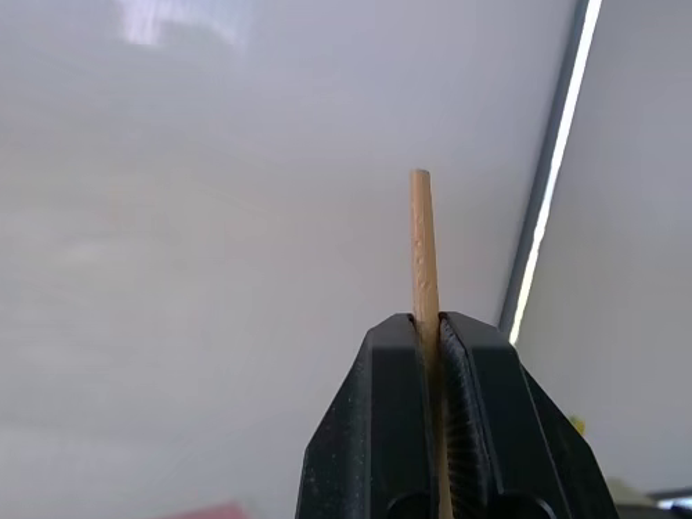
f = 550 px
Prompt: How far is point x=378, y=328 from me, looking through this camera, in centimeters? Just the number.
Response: 8.4

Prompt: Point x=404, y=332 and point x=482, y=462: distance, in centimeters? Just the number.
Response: 2.5

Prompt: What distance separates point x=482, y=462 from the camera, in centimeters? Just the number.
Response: 6.1

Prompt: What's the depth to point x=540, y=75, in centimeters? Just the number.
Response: 72.0

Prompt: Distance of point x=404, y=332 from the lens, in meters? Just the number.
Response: 0.081

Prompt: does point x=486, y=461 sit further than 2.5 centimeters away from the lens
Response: Yes

